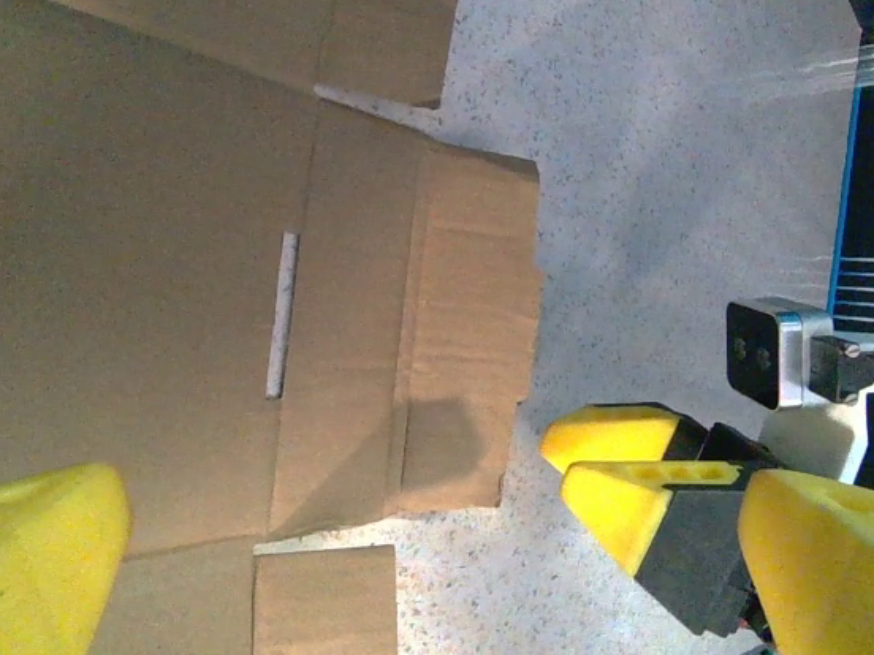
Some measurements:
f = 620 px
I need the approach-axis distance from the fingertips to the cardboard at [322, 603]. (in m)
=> Looks like 0.082m.
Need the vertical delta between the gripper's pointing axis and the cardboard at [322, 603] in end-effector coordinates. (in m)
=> A correction of 0.143m down.
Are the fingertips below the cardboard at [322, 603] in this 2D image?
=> No.
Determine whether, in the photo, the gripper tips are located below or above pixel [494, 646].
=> The gripper tips appear above pixel [494, 646] in the photo.
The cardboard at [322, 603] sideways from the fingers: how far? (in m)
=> 0.041m to the left to line up with the cardboard at [322, 603].
